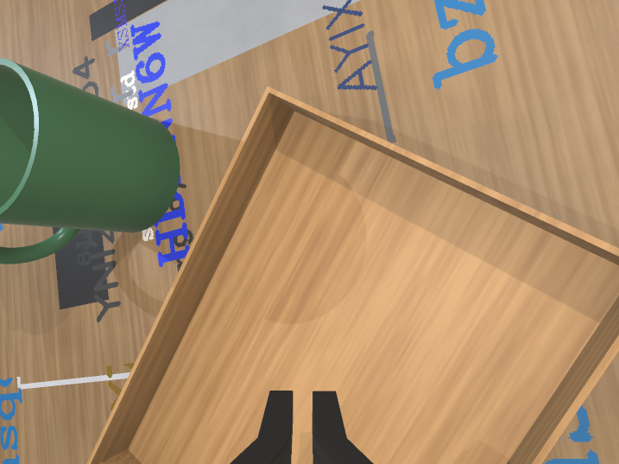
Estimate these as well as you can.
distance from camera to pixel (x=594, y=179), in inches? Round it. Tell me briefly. In camera coordinates, pixel (x=594, y=179) has a depth of 7 in.
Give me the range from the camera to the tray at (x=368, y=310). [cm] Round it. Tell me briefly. The camera sees the tray at (x=368, y=310) at a depth of 21 cm.
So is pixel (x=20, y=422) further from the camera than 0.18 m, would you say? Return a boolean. true
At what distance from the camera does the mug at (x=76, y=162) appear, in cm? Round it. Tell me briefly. The camera is separated from the mug at (x=76, y=162) by 20 cm.
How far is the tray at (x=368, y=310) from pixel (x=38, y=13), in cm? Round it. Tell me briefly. The estimated distance from pixel (x=38, y=13) to the tray at (x=368, y=310) is 34 cm.
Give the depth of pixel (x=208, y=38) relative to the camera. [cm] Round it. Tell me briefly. The camera sees pixel (x=208, y=38) at a depth of 26 cm.
